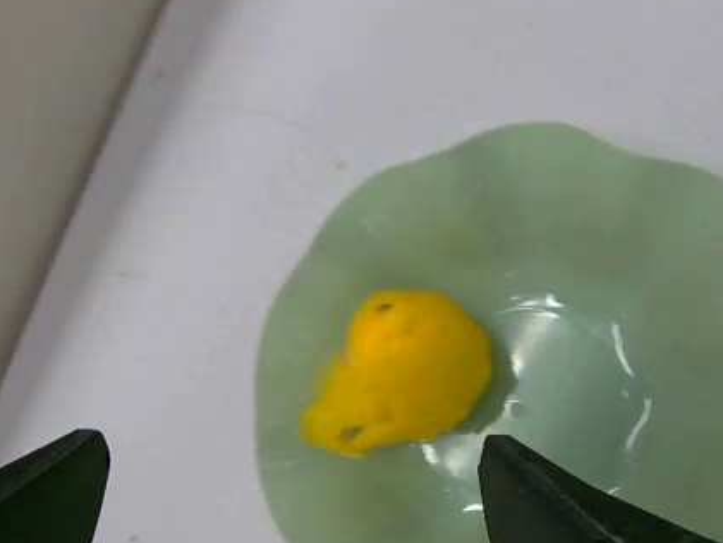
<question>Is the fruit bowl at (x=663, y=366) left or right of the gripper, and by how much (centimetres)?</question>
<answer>From here, 15.2 centimeters to the right.</answer>
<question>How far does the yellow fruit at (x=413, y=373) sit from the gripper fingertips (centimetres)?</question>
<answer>roughly 14.7 centimeters</answer>
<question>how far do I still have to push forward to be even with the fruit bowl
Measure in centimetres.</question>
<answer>About 10.0 centimeters along the axis.</answer>
